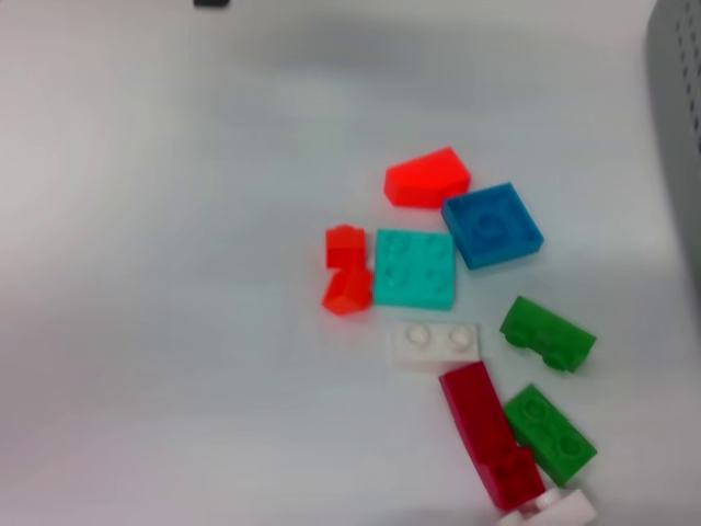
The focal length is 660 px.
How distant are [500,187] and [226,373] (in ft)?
0.448

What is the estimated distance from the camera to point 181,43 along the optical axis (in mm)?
338

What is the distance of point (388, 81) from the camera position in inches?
12.98

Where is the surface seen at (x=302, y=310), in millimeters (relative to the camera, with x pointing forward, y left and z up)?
(261, 21, -18)

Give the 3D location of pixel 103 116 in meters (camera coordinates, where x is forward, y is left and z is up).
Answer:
(0.309, 0.117, 0.069)

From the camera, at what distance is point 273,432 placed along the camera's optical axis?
23.5cm

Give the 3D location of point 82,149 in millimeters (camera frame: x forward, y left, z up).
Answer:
(298, 122, 52)

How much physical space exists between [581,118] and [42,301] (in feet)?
0.825

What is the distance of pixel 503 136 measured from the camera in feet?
1.028

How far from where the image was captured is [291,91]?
323 mm

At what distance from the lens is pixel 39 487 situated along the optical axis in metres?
0.221

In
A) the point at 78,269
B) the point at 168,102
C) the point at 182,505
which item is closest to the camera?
the point at 182,505

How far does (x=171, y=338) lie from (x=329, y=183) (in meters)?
0.096

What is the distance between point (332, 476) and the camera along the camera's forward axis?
8.97 inches

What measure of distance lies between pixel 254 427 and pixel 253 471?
1.5 cm

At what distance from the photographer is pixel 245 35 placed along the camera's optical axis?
34.3 centimetres

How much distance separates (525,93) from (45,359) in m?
0.244

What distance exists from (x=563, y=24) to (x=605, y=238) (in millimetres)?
137

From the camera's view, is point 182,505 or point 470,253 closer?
point 182,505

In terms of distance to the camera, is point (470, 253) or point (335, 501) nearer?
point (335, 501)

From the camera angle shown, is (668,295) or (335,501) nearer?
(335,501)

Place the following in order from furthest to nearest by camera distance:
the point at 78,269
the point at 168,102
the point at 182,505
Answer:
the point at 168,102
the point at 78,269
the point at 182,505

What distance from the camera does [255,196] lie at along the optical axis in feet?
0.948
